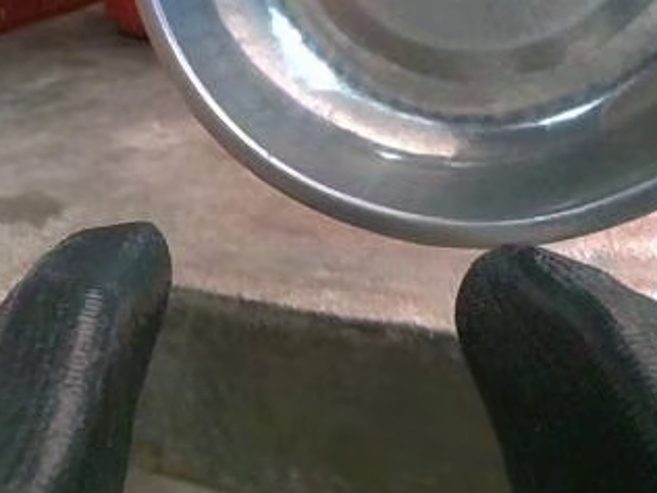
In this image, the spot at pixel column 167, row 456 is behind the spot at pixel column 470, row 88 by roughly 5.1 cm.
The depth at the spot at pixel column 371, row 119 is 24.8 cm.
In the comparison between the spot at pixel column 42, row 75 and the spot at pixel column 545, row 321, the closer to the camera is the spot at pixel column 545, row 321.
A string stretched from the spot at pixel column 579, row 356 to the spot at pixel column 167, row 456 would measure 23.2 cm.
